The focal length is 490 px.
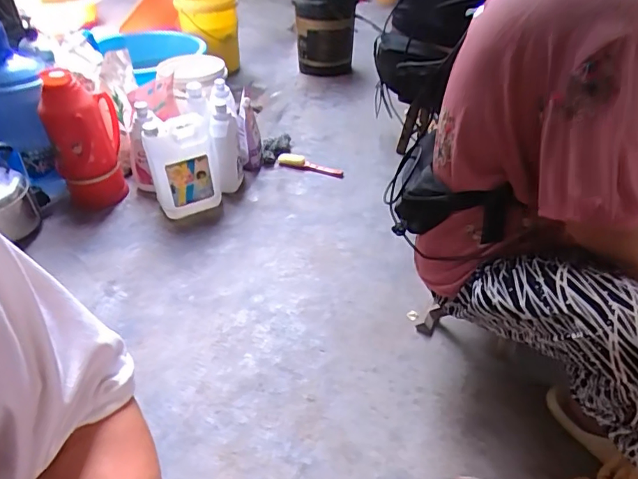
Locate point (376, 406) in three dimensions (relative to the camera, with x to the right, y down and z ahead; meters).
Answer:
(0.110, 0.315, 0.929)

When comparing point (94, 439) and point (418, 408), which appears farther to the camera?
point (418, 408)

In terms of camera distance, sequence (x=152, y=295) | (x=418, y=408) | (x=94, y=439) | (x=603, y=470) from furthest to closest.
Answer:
1. (x=152, y=295)
2. (x=418, y=408)
3. (x=603, y=470)
4. (x=94, y=439)

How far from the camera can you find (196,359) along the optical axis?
3.389 ft

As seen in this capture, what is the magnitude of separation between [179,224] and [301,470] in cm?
87.5

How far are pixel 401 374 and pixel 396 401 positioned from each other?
0.063 meters

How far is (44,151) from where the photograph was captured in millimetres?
1404

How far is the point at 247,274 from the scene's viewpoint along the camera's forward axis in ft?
4.123

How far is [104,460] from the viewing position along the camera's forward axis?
0.283 meters

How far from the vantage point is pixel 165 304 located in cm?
117.5

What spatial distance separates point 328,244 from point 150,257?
1.561ft

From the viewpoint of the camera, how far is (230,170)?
1.549m

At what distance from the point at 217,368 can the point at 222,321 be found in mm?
124

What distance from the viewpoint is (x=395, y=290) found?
1.178 meters

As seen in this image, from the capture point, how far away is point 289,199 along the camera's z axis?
151.6 cm

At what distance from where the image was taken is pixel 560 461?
82.1 cm

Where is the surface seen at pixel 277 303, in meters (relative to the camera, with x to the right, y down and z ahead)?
(-0.098, 0.153, 1.174)

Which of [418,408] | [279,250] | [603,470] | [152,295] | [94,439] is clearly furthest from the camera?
[279,250]

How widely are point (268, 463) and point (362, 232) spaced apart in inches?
28.31

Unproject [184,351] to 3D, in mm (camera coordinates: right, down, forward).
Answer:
(-289, 240, 1052)

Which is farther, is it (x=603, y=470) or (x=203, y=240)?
(x=203, y=240)

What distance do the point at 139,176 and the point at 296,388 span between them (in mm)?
934

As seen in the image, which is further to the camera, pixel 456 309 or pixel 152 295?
pixel 152 295
